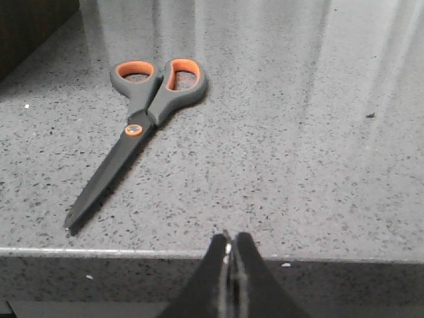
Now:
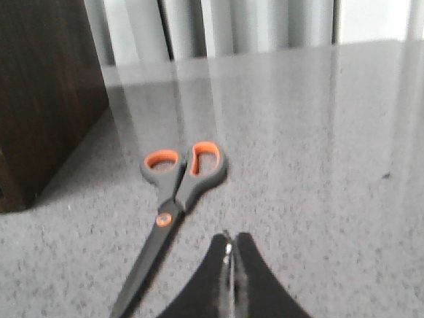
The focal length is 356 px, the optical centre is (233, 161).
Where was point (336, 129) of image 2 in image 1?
[324, 65]
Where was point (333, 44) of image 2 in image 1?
out of view
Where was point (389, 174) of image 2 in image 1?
[373, 115]
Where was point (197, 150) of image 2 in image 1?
[176, 66]
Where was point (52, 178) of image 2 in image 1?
[8, 74]
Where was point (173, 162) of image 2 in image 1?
[147, 74]
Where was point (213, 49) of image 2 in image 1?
out of view
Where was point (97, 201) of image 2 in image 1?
[60, 104]
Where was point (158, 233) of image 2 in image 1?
[126, 143]
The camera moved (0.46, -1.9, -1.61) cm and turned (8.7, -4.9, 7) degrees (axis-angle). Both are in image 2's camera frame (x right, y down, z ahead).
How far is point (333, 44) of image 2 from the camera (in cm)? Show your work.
Same point in image 1: out of view, so can't triangulate
Depth by eye ≈ 72.7 cm
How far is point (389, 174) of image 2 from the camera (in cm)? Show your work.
Same point in image 1: (373, 115)
Lens distortion: small
Without the rotation = (373, 115) rotated by (-8.7, 4.9, -7) degrees = (404, 150)
Disparity in y = 150 - 174 = -24 px
Pixels from centre = 150 - 161 = -11 px
Depth = (focal length * move down - pixels from centre * move ahead) / disparity = (356 * (-1.9) - (-11) * (-1.61)) / (-24) = (-676.4 - 17.71) / (-24) = -694.11 / (-24) = 28.9 cm
